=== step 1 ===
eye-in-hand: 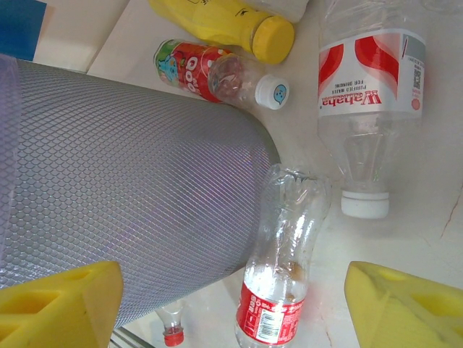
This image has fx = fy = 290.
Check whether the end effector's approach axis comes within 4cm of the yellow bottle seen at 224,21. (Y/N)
N.

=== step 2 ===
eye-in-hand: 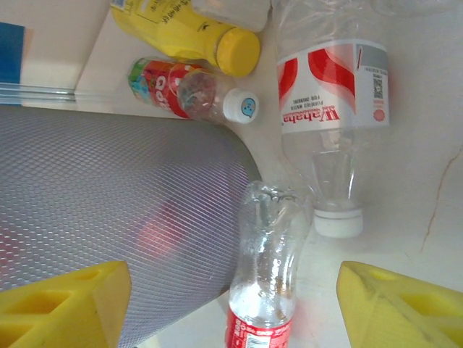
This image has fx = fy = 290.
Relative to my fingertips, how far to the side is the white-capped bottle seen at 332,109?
5.7cm right.

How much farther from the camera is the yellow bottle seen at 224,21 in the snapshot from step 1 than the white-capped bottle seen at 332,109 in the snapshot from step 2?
12.5cm.

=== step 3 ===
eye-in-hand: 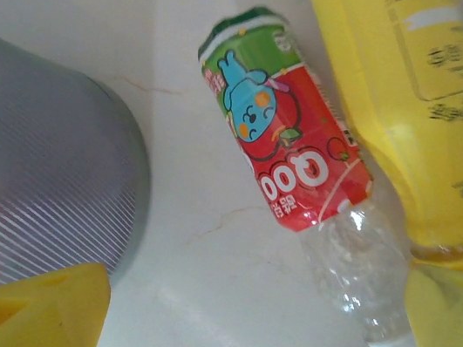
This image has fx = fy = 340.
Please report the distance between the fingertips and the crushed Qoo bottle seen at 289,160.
8.7cm.

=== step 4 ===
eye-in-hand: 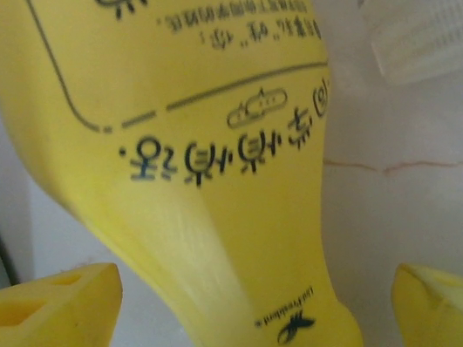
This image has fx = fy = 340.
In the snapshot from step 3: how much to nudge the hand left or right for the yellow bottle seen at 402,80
6.4cm right.

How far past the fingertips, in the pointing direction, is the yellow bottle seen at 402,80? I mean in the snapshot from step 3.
8.1cm.

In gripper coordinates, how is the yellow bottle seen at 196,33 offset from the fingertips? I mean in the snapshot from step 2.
3.6cm left; 7.1cm up; 23.6cm forward.

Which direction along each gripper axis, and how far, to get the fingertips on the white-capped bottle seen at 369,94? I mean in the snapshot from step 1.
8.4cm right; 3.8cm up; 11.0cm forward.

